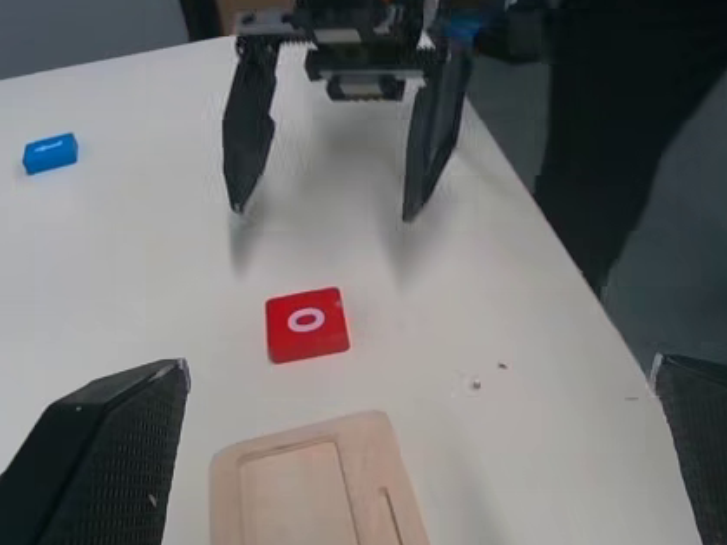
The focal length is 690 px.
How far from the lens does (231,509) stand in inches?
8.01

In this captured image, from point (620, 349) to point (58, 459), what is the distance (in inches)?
8.35

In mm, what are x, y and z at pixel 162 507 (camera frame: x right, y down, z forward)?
(-27, 32, 90)

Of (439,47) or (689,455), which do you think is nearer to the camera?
(689,455)

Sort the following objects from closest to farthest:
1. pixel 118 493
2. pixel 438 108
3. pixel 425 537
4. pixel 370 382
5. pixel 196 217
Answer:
1. pixel 118 493
2. pixel 425 537
3. pixel 370 382
4. pixel 438 108
5. pixel 196 217

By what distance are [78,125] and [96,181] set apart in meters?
0.102

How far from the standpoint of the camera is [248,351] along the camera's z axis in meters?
0.270

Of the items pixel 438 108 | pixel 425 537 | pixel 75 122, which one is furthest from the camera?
pixel 75 122

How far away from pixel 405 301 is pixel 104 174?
9.15 inches

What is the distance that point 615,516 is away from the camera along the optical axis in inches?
7.40

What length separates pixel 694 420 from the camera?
0.090 metres

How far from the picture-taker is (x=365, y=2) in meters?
0.269

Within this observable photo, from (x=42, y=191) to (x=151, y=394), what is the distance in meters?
0.370

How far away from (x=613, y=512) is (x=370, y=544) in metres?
0.069

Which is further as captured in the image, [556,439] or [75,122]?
[75,122]

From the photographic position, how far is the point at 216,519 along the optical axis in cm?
20.1

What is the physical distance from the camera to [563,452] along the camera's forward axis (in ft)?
0.684

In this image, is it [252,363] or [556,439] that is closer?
[556,439]

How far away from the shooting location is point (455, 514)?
196mm

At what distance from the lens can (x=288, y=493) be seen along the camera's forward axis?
0.205m

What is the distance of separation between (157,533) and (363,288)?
207mm

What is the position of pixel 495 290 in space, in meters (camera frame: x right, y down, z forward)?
(0.054, 0.008, 0.279)

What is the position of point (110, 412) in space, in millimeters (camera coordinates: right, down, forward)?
(-28, 16, 75)
